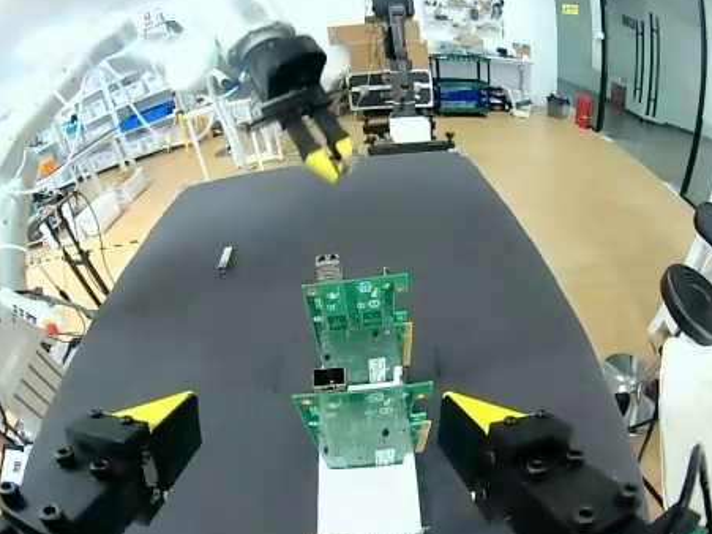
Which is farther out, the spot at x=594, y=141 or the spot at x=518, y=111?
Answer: The spot at x=518, y=111 lies farther out.
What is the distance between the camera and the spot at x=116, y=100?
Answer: Looks like 3.25 m.
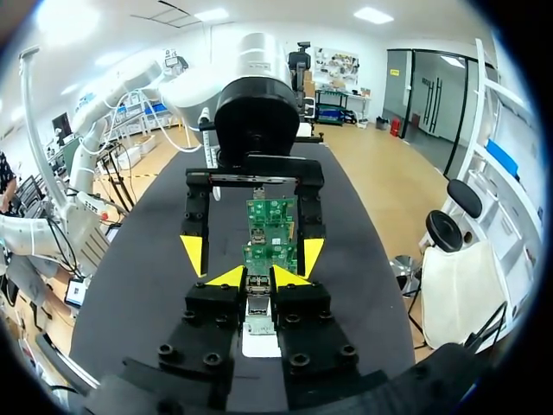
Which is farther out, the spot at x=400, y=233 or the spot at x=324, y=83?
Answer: The spot at x=324, y=83 lies farther out.
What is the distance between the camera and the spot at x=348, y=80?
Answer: Looks like 3.20 m.
